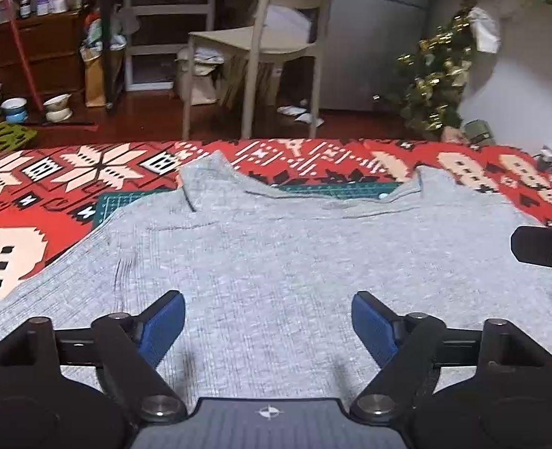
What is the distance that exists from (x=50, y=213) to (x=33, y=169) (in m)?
0.086

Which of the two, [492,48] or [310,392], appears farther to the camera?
[492,48]

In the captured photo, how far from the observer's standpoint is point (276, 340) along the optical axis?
0.204 meters

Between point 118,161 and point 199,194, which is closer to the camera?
point 199,194

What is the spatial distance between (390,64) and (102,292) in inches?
68.69

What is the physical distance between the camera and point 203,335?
0.200m

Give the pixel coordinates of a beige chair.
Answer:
[270,32]

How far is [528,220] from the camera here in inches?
12.85

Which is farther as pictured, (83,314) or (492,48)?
(492,48)

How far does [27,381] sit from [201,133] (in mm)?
1461

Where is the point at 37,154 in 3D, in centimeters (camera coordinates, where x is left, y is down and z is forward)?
(25.5, -7.3, 32.7)

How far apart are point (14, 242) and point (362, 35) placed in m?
1.632

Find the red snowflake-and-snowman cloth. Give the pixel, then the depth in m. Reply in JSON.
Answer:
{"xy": [0, 213], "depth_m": 0.256}

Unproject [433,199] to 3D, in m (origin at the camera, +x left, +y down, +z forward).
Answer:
(-0.149, -0.023, 0.324)

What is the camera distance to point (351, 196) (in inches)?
13.26

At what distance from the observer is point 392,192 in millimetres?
331

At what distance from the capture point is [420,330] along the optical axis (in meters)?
0.093

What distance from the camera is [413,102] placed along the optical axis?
1.446m

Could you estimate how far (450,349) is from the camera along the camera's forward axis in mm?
90
